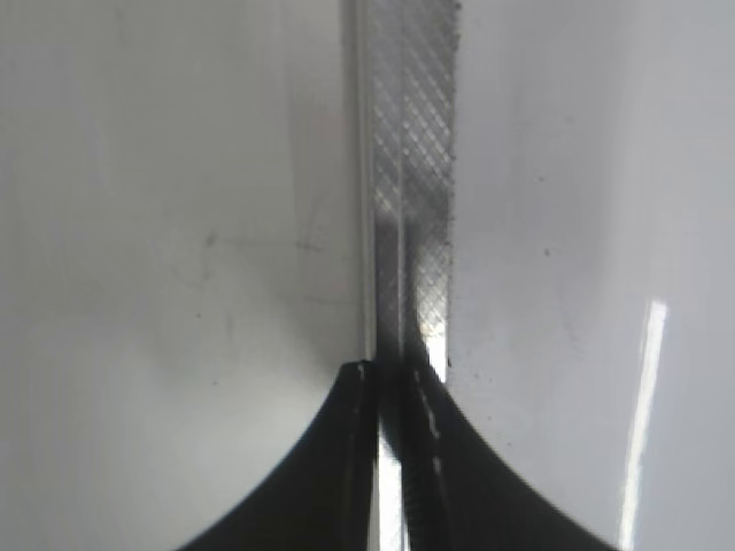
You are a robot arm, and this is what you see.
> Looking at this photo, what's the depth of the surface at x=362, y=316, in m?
about 0.112 meters
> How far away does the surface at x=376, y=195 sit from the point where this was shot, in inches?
about 4.1 inches
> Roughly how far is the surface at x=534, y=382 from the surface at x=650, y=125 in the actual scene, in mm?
about 54 millimeters
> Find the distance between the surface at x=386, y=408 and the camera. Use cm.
about 9.8 centimeters
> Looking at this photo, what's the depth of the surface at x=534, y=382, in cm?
about 11.7 centimeters
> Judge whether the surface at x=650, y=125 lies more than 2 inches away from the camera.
yes
